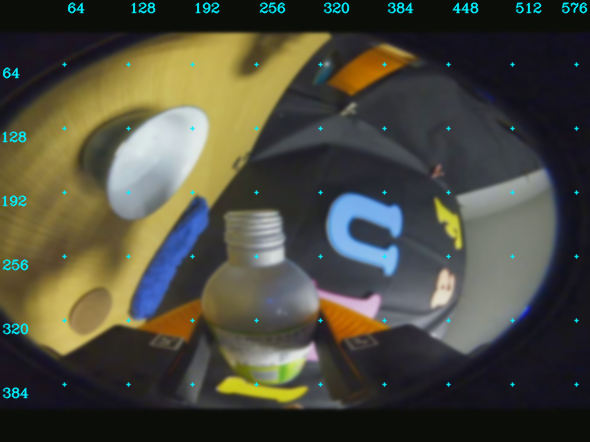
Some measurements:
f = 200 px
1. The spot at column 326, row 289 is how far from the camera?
523mm from the camera.
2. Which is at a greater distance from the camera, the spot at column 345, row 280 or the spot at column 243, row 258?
The spot at column 345, row 280 is further away.
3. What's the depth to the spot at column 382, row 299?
It's about 570mm away.
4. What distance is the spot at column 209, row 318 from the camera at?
Approximately 87mm.
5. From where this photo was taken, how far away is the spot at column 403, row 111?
It's roughly 476mm from the lens.
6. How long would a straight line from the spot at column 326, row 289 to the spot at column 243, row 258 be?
I'd say 489mm.
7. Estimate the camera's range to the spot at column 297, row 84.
Depth: 504mm.
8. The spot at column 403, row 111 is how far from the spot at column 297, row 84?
About 368mm apart.
